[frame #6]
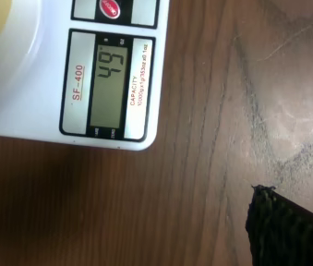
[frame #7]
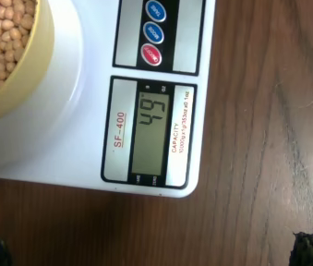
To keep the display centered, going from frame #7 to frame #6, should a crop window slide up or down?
Up.
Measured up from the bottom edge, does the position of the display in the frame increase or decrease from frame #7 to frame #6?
Increase.
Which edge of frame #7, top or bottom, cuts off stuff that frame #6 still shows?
Bottom.
